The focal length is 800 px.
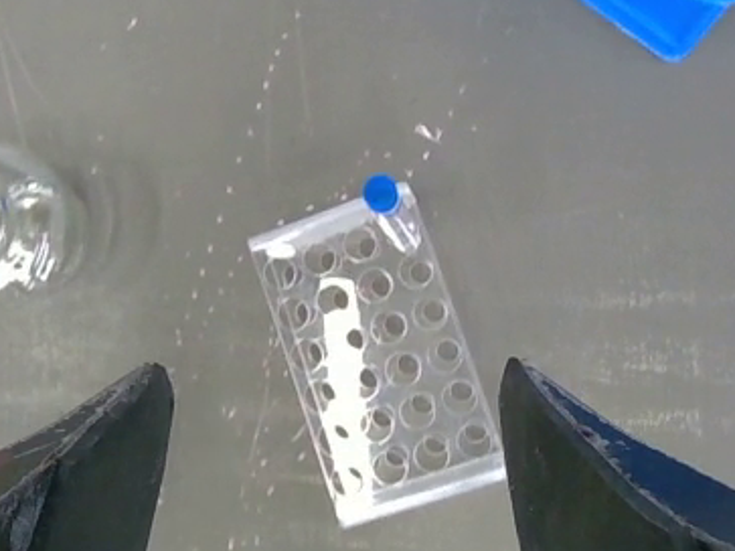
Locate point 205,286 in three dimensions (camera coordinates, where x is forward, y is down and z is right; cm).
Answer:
(38.9, 0.5, -7.9)

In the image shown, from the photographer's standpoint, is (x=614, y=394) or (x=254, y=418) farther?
(x=254, y=418)

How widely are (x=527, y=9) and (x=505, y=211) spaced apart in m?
0.096

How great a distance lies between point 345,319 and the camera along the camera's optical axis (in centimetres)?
37.5

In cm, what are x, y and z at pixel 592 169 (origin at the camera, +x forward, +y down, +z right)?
(36.5, -4.9, 10.3)

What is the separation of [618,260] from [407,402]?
11.6 cm

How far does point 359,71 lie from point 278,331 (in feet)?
0.429

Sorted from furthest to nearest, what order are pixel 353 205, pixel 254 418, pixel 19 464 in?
pixel 254 418, pixel 353 205, pixel 19 464

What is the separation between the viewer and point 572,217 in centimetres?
36.5

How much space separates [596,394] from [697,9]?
167 millimetres

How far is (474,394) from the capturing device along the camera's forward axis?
0.367 meters

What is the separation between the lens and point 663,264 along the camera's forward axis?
359mm

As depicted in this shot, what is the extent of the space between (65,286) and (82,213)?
0.039 metres

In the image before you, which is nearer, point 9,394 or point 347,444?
point 347,444

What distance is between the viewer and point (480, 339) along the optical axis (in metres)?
0.369

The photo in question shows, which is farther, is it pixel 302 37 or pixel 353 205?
pixel 302 37

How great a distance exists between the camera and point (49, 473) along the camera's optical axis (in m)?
0.091

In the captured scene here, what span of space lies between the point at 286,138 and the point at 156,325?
11.2 cm

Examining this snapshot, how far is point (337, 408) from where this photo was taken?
1.231ft

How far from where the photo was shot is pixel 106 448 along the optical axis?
0.106 meters

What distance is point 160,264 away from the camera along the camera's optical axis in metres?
0.393

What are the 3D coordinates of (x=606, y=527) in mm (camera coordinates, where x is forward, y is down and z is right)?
(90, 29, 27)

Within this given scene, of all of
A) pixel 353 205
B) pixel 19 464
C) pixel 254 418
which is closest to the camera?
pixel 19 464
